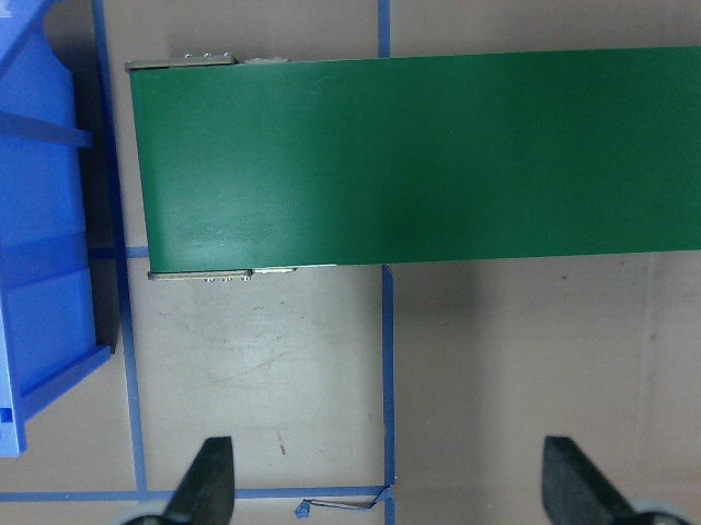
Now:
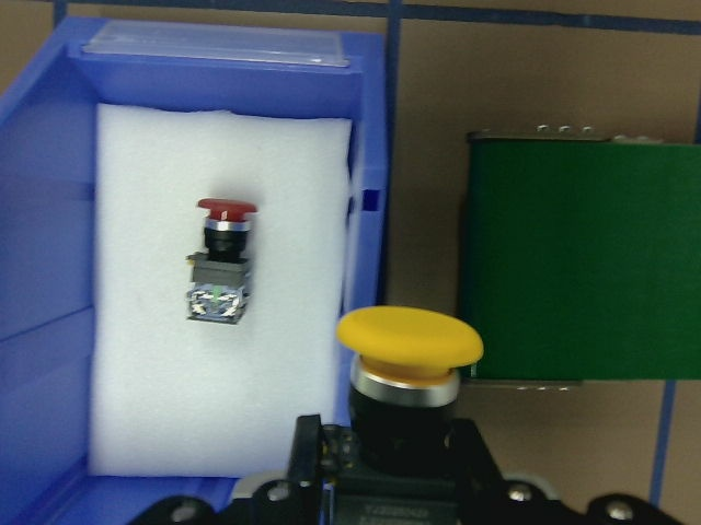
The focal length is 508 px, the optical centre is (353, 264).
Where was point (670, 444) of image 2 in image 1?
[394, 336]
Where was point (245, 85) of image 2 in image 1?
out of view
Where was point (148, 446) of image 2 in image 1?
out of view
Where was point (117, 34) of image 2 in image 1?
out of view
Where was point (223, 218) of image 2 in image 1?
out of view
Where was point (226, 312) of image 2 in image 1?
out of view
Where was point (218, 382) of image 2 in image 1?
out of view
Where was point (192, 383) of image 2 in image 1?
out of view
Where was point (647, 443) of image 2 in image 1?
[373, 336]
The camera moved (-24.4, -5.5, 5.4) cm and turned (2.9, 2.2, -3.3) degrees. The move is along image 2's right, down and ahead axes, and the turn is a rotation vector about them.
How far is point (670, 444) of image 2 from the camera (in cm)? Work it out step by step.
In image 1: (394, 336)
Lens distortion: small
With the camera's turn undone = (394, 336) rotated by (-2.9, -2.2, 3.3) degrees = (370, 364)
Parallax in x = 370 - 670 = -300 px
Pixels from centre = 370 - 353 = 17 px
Depth = (focal length × move right - pixels from centre × move ahead) / parallax = (508 × (-24.4) - 17 × 5.4) / (-300) = (-12395.2 - 91.8) / (-300) = -12487 / (-300) = 41.6 cm
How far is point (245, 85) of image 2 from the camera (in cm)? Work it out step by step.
In image 1: out of view, so can't triangulate
Depth ≈ 32.3 cm
